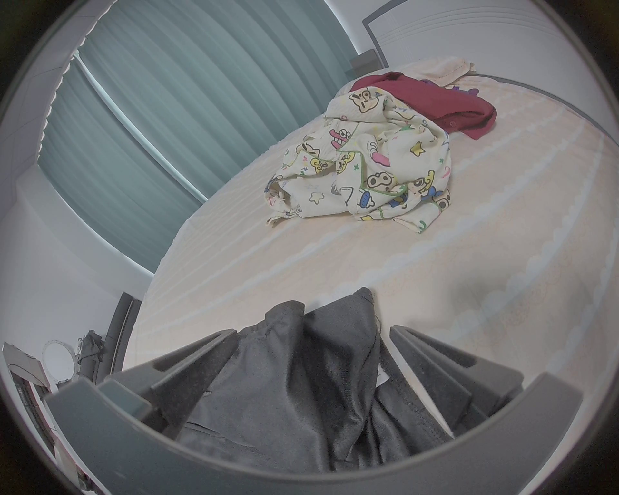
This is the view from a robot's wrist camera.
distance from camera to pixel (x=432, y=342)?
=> Pixel (x=432, y=342) is at a depth of 62 mm.
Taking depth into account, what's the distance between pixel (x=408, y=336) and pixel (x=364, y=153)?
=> The 3D distance between pixel (x=408, y=336) and pixel (x=364, y=153) comes to 196 mm.
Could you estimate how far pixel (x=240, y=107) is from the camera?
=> The camera depth at pixel (x=240, y=107) is 976 mm.
